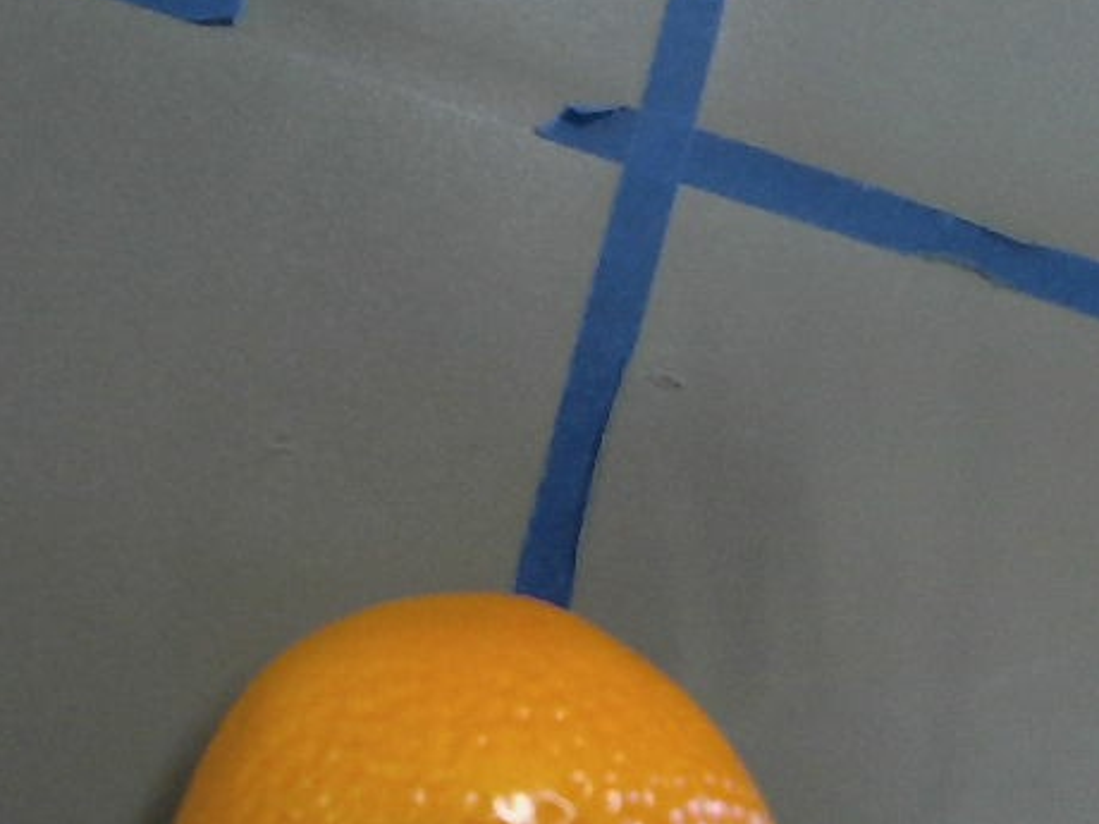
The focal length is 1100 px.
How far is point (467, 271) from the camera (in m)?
0.17
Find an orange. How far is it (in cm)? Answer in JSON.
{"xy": [440, 720], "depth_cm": 12.2}
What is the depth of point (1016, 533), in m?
0.18
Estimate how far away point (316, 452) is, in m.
0.17
